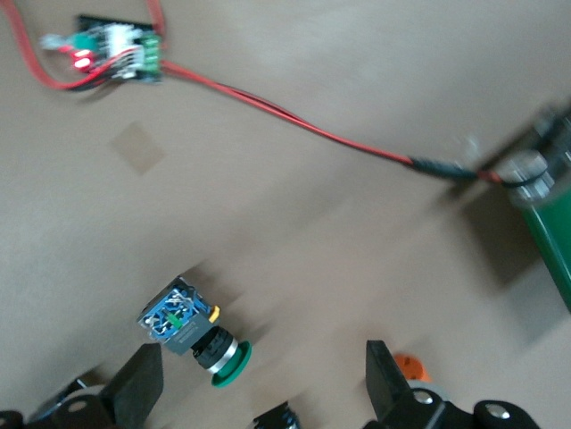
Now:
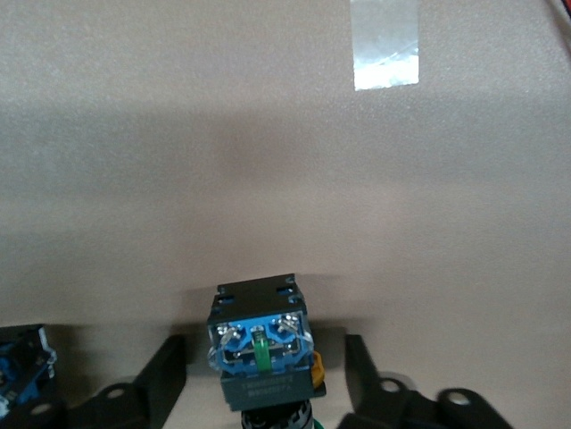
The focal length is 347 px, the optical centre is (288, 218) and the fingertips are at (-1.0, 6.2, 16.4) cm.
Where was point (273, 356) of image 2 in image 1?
[179, 317]
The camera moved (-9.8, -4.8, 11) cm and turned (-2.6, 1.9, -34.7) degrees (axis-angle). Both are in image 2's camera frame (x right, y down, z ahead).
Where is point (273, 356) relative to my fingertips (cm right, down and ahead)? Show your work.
In image 1: (179, 317)
Lens distortion: small
Without the rotation = (179, 317) rotated by (2.6, -1.9, 34.7) degrees = (135, 219)
Shift in x = 135 − 273 = -138 px
Pixels from centre = 135 − 288 = -153 px
Depth = (focal length × move right − pixels from centre × move ahead) ÷ shift = (347 × (-9.8) − (-153) × 11) ÷ (-138) = (-3400.6 − (-1683)) ÷ (-138) = -1717.6 ÷ (-138) = 12.4 cm
Right of the camera = (x − centre x) × depth ÷ focal length = (273 − 288) × 12.4 ÷ 347 = -0.5 cm
Down from the camera = (y − centre y) × depth ÷ focal length = (356 − 218) × 12.4 ÷ 347 = 4.9 cm
Offset = (right, down, depth) − fingertips = (-0.5, 4.9, 12.4) − (-1.0, 6.2, 16.4) = (0.5, -1.3, -4.0) cm
Would closing now pinch that exact spot? maybe
